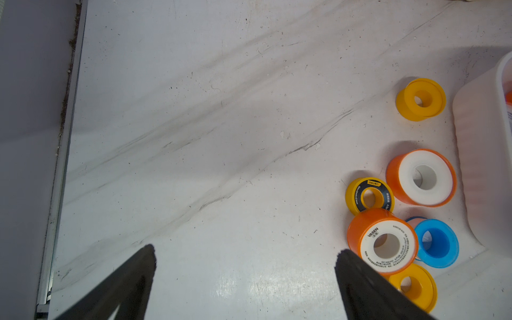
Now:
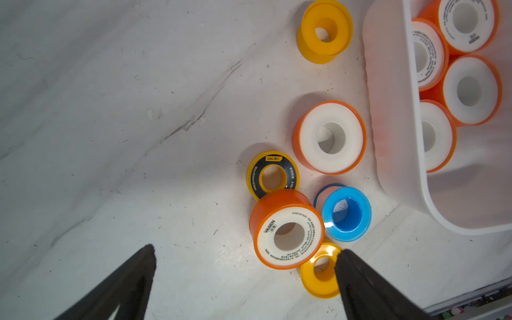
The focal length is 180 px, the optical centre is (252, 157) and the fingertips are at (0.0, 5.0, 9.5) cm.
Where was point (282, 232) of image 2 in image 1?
[376, 243]
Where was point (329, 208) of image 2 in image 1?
[419, 234]
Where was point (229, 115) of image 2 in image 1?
[338, 145]
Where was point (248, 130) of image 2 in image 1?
[351, 158]
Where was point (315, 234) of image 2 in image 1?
[408, 250]
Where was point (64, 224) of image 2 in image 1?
[211, 196]
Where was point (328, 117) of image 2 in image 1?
[422, 161]
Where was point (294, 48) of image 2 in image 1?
[393, 107]
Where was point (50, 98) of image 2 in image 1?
[222, 113]
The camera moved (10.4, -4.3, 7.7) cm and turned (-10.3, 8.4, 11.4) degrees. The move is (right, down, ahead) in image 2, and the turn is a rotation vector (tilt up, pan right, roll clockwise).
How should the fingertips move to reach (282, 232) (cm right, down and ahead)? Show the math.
Match in image 1: (376, 243)
Lens distortion: small
Without the rotation = (376, 243) rotated by (10.3, -8.4, -11.4) degrees = (345, 181)
Shift in x = 345 - 282 = 63 px
Pixels from centre = 345 - 252 = 93 px
Depth = (focal length * move right - pixels from centre * move ahead) / shift = (180 * 10.4 - 93 * 7.7) / 63 = (1872 - 716.1) / 63 = 1155.9 / 63 = 18.3 cm
Right of the camera: about 3.1 cm
Down from the camera: about 7.1 cm
Offset = (right, down, depth) - fingertips = (3.1, 7.1, 18.3) - (0.0, 5.0, 9.5) = (3.1, 2.1, 8.8) cm
Would the fingertips close on that exact spot? no
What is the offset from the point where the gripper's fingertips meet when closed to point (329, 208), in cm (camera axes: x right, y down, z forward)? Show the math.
Match in image 1: (419, 234)
Lens distortion: small
Without the rotation = (419, 234) rotated by (10.3, -8.4, -11.4) degrees = (377, 166)
Shift in x = 377 - 329 = 48 px
Pixels from centre = 377 - 252 = 125 px
Depth = (focal length * move right - pixels from centre * move ahead) / shift = (180 * 10.4 - 125 * 7.7) / 48 = (1872 - 962.5) / 48 = 909.5 / 48 = 18.9 cm
Right of the camera: about 8.2 cm
Down from the camera: about 5.1 cm
Offset = (right, down, depth) - fingertips = (8.2, 5.1, 18.9) - (0.0, 5.0, 9.5) = (8.2, 0.1, 9.4) cm
Would the fingertips close on that exact spot? no
